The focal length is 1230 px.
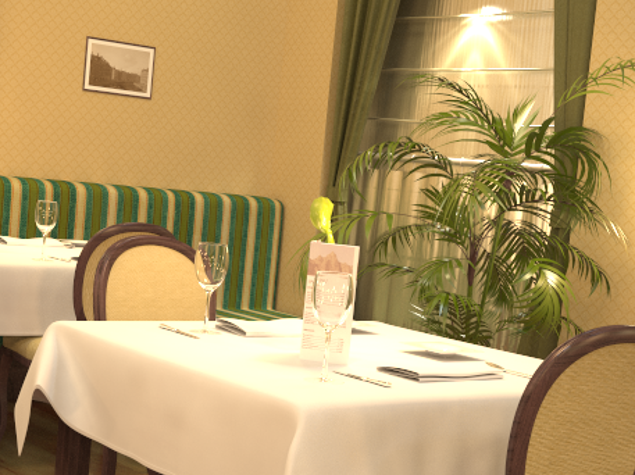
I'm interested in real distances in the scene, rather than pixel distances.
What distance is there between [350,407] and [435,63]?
4.70 metres

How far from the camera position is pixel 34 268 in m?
4.59

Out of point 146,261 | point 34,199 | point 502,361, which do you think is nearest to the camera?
point 502,361

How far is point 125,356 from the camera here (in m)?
2.78

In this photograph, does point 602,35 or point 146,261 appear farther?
point 602,35

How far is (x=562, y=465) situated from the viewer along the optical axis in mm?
2386

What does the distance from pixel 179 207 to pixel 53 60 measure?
107 cm

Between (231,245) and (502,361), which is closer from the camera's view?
(502,361)

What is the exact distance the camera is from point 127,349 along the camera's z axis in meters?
2.79

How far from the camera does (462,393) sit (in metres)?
2.61

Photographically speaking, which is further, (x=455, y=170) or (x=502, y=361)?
(x=455, y=170)

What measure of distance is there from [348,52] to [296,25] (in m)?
0.53

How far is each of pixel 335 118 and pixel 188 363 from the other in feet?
15.1

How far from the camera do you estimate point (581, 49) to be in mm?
5821

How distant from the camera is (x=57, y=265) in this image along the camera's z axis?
4.66m

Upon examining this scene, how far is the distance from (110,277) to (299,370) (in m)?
1.11

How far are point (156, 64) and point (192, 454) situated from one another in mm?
4725

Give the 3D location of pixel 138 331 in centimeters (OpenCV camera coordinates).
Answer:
(-45, 23, 305)

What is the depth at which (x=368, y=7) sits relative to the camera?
277 inches

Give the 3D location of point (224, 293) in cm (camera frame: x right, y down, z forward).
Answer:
(-55, 33, 723)

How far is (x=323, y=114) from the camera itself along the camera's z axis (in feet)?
23.7

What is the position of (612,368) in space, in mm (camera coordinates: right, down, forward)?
(570, 255, 2387)

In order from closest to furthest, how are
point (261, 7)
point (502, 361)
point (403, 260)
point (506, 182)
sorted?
point (502, 361) → point (506, 182) → point (403, 260) → point (261, 7)
